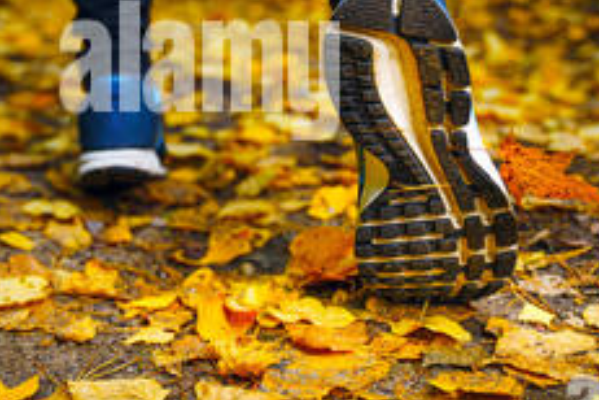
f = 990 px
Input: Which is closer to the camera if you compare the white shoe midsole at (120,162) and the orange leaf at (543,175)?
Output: the orange leaf
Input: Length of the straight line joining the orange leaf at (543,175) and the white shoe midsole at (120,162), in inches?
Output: ~14.3 inches
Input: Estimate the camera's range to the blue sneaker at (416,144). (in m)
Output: ~0.654 meters
